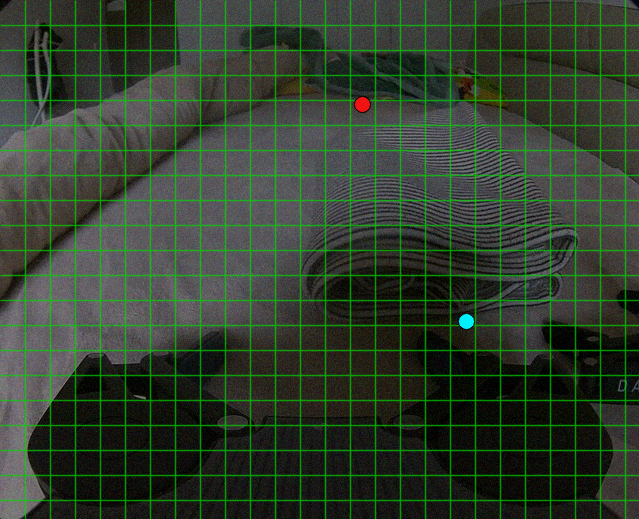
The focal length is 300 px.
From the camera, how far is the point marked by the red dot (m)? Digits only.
0.714
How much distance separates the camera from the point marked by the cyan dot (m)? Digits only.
0.151
